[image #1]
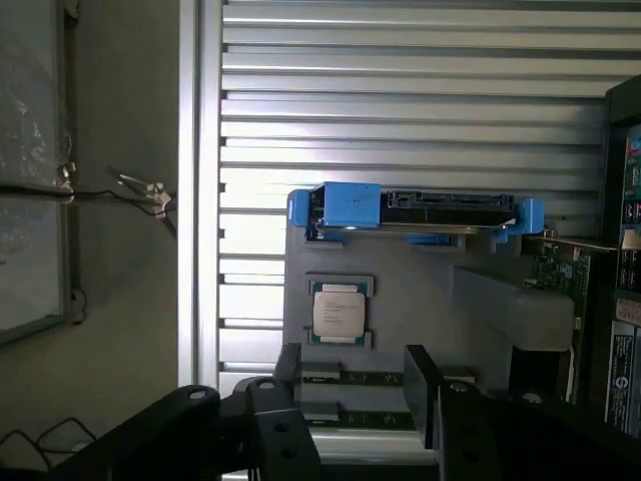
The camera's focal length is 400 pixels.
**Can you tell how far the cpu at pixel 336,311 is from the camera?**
Maybe 32.8 centimeters.

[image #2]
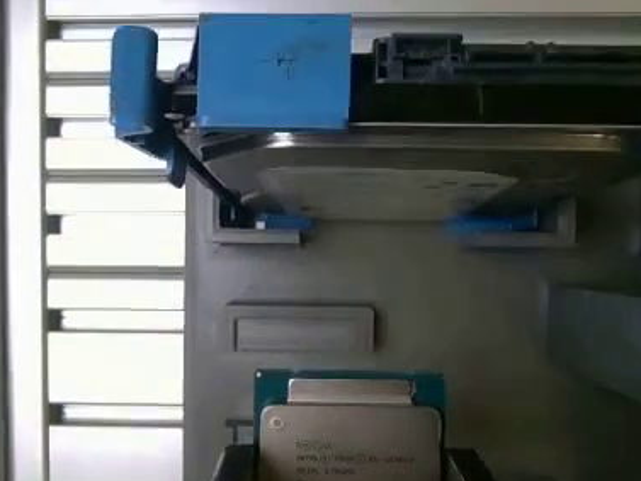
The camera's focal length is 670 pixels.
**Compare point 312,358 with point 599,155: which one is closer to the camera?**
Point 599,155, it seems.

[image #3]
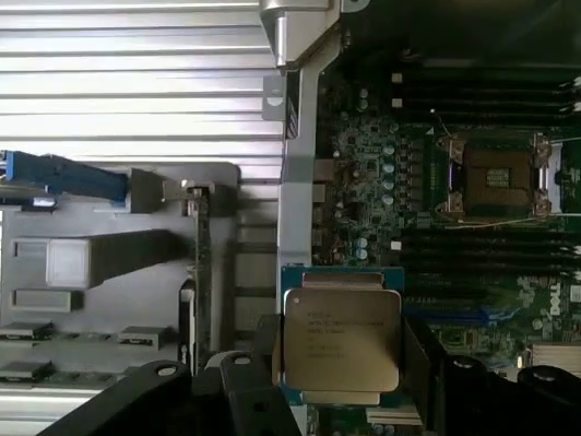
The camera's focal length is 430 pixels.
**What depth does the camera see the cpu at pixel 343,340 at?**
About 13.9 centimeters from the camera.

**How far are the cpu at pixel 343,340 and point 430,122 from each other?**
Around 26.8 centimeters.

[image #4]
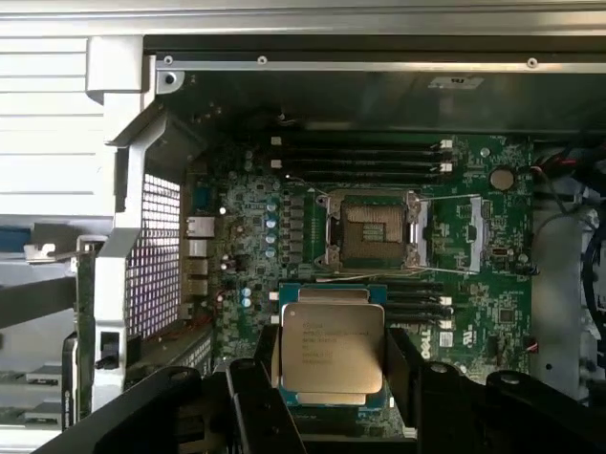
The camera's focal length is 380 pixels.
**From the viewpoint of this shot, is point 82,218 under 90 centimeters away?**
yes

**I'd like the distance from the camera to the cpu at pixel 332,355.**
It's 13.8 centimeters away.

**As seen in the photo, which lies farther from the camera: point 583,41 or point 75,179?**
Point 75,179 is deeper.

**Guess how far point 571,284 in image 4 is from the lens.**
It's about 33.8 centimeters away.

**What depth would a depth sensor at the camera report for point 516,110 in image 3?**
Approximately 35.0 centimeters.

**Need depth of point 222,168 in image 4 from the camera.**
About 35.1 centimeters from the camera.

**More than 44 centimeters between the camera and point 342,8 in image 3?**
no

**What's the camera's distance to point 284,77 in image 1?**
Point 284,77 in image 1 sits about 34.0 centimeters away.

